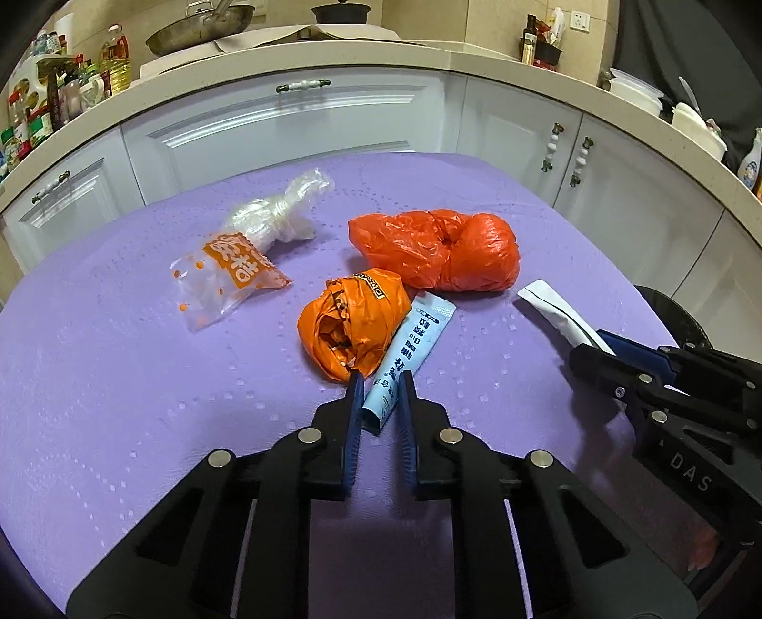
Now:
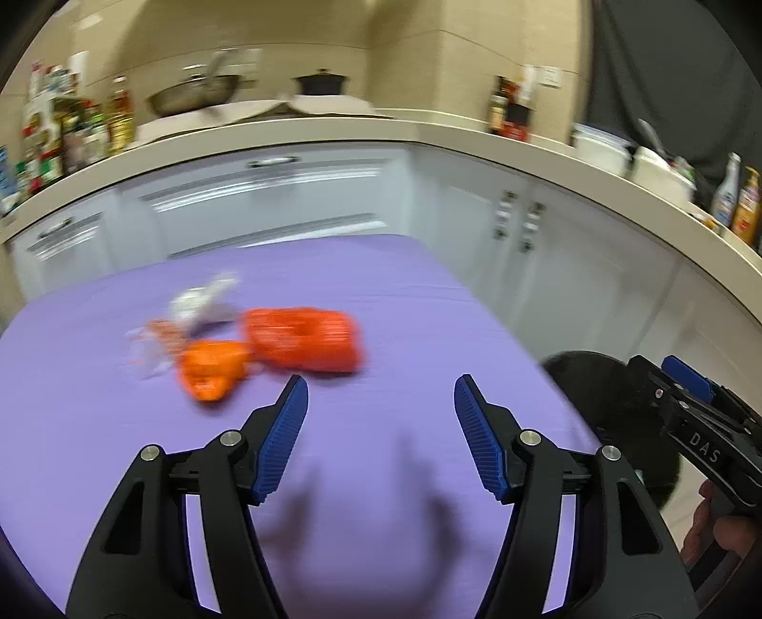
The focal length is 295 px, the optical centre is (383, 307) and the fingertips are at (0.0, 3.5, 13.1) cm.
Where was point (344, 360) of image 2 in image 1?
[503, 274]
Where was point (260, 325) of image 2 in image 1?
[394, 233]
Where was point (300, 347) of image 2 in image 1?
[447, 260]
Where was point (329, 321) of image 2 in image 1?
[482, 224]
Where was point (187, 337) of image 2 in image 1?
[261, 260]
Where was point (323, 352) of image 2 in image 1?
[477, 264]
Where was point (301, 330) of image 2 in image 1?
[447, 237]
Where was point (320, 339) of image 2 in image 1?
[472, 248]
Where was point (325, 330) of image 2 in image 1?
[478, 235]
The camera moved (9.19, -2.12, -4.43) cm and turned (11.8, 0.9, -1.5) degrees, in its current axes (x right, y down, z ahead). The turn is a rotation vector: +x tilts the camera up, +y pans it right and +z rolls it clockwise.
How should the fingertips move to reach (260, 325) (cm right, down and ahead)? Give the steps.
Match in image 1: (394, 233)
Lens distortion: small
Corrected for the turn = (394, 233) rotated by (-11.8, -0.9, 1.5) degrees = (390, 296)
Shift in x = 390 - 260 = 130 px
Pixels from centre = 390 - 383 = 7 px
Depth = (focal length · move right - pixels from centre · move ahead) / shift = (295 · 9.19 - 7 · (-4.43)) / 130 = (2711.05 - (-31.01)) / 130 = 2742.06 / 130 = 21.1 cm
Right of the camera ≈ -9.4 cm
Down from the camera ≈ 1.4 cm
From the fingertips = (right, down, depth) - fingertips = (-9.4, 1.4, 21.1) - (0.0, 3.5, 13.1) = (-9.4, -2.1, 8.0) cm
Between the fingers? no
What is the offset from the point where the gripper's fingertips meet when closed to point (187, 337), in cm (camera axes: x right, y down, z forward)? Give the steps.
Match in image 1: (261, 260)
Lens distortion: too large to triangulate
Depth ≈ 20.5 cm
Right of the camera ≈ -16.3 cm
Down from the camera ≈ 2.4 cm
From the fingertips = (right, down, depth) - fingertips = (-16.3, 2.4, 20.5) - (0.0, 3.5, 13.1) = (-16.3, -1.1, 7.4) cm
Between the fingers? no
